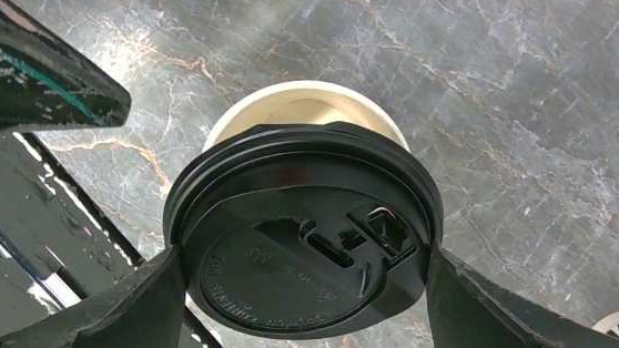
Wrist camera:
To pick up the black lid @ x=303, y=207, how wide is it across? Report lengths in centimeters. ~8.3 cm
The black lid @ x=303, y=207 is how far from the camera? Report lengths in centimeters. ~13.0 cm
